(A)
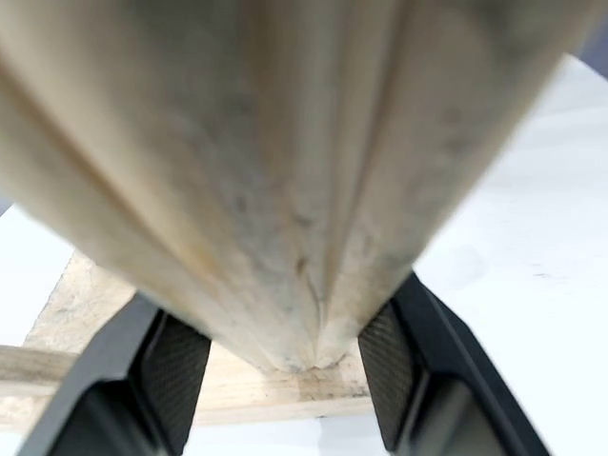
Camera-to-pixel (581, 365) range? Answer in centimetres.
The depth is 12.5 cm.
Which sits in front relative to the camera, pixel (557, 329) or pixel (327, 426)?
Looks like pixel (327, 426).
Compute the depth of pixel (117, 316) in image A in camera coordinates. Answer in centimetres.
Maybe 6.3 cm.
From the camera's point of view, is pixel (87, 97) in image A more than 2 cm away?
yes
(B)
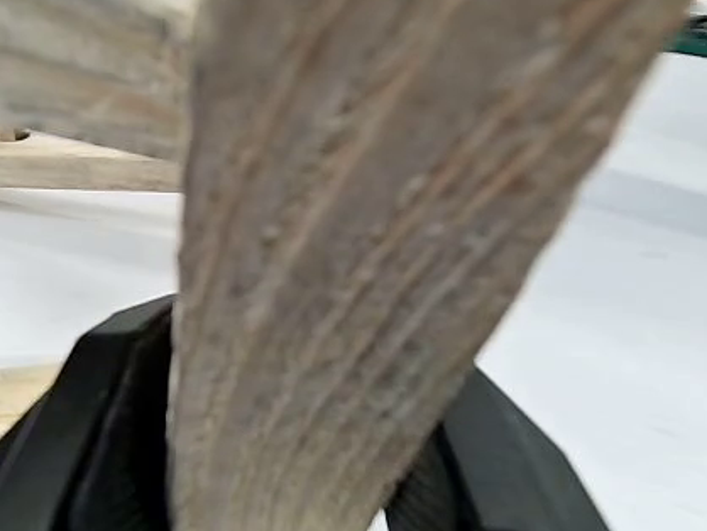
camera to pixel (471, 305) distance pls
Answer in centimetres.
The camera is 5.3 cm from pixel (471, 305).
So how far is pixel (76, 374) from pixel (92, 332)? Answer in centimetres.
The distance is about 0.8 cm.
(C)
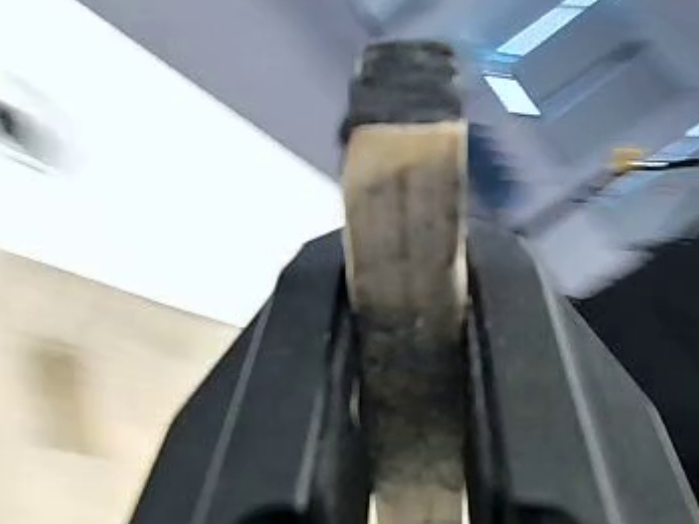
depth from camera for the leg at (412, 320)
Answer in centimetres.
Somewhere near 6.9 cm.
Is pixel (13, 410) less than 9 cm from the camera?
no
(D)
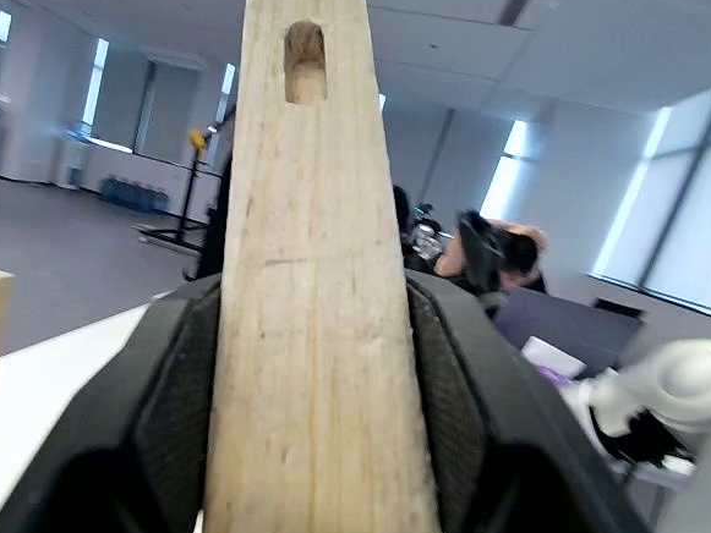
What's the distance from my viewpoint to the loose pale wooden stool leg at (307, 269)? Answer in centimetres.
Approximately 8.0 cm.
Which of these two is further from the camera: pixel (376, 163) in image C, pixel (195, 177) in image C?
Probably pixel (195, 177) in image C.
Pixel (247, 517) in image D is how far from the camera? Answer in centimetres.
About 6.1 cm.
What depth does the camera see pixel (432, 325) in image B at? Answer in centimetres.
Estimated at 5.4 cm.
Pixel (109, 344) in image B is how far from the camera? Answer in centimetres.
Roughly 6.4 cm.
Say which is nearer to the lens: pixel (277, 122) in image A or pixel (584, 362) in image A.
The closer one is pixel (277, 122) in image A.
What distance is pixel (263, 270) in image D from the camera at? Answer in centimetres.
Looks like 7.9 cm.
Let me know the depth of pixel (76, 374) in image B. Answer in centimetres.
That's 6.0 cm.
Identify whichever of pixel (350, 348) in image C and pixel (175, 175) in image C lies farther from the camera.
pixel (175, 175) in image C
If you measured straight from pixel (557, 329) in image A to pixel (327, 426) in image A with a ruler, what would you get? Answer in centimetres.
12.1 cm or so.
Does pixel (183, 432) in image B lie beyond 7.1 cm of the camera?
no
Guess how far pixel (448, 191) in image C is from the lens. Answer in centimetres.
It's roughly 6.1 cm from the lens.
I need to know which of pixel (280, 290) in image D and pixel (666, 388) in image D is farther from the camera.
Pixel (666, 388) in image D.
